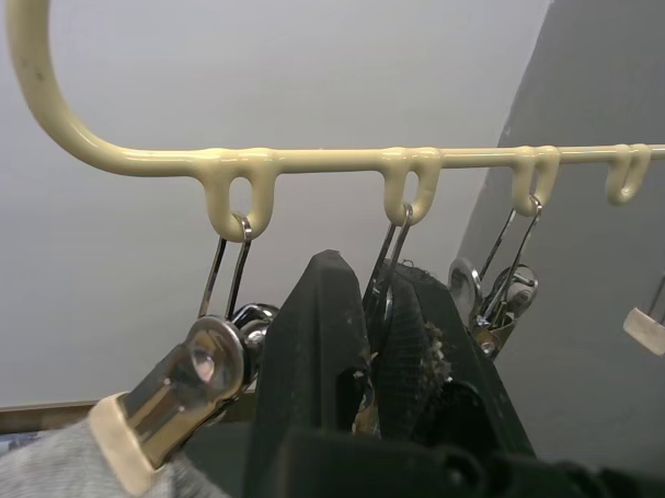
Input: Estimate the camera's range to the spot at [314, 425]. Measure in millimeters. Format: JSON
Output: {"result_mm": 60}
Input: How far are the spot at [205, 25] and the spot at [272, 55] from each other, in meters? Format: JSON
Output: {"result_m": 0.099}
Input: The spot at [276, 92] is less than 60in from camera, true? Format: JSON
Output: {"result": true}
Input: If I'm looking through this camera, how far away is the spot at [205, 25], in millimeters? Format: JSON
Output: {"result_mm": 565}
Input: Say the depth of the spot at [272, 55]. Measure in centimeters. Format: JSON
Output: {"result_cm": 61.7}
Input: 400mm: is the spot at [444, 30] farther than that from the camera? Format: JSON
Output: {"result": true}
